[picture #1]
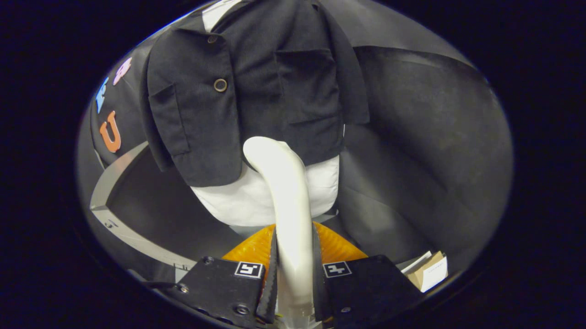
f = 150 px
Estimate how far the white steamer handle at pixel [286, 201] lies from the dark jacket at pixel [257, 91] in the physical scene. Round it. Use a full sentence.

The dark jacket at pixel [257, 91] and the white steamer handle at pixel [286, 201] sit about 18 centimeters from each other.

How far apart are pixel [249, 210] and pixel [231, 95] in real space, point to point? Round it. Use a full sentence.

The distance from pixel [249, 210] to pixel [231, 95] is 27 centimeters.

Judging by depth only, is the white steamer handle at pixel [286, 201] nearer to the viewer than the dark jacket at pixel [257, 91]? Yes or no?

Yes.

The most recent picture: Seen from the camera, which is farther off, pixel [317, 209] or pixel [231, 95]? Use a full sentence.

Given pixel [317, 209] and pixel [231, 95], the farther one from the lens is pixel [317, 209].

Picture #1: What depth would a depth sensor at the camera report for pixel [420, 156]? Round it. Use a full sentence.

In camera coordinates, pixel [420, 156] has a depth of 31 centimeters.

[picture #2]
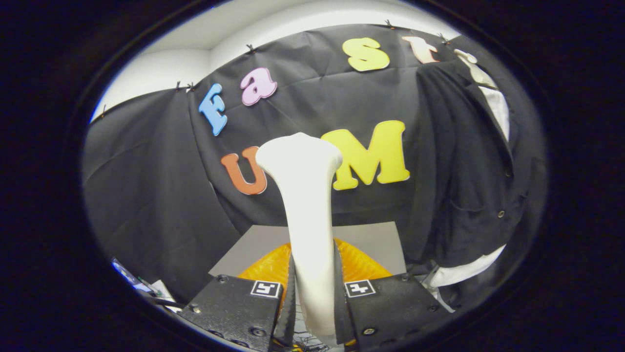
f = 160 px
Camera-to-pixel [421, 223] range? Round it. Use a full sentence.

The camera depth at pixel [421, 223] is 60 centimeters.

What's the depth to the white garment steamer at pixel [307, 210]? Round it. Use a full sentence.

The white garment steamer at pixel [307, 210] appears at a camera distance of 12 centimeters.

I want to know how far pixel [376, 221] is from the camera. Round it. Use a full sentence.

Pixel [376, 221] sits 70 centimeters from the camera.

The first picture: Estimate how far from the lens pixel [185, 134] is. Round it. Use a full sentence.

The range from the camera to pixel [185, 134] is 19 centimeters.

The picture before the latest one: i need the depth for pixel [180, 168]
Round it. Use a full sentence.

Measured from the camera, pixel [180, 168] is 22 centimeters away.

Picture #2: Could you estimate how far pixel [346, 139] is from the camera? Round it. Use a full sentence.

Measured from the camera, pixel [346, 139] is 58 centimeters away.

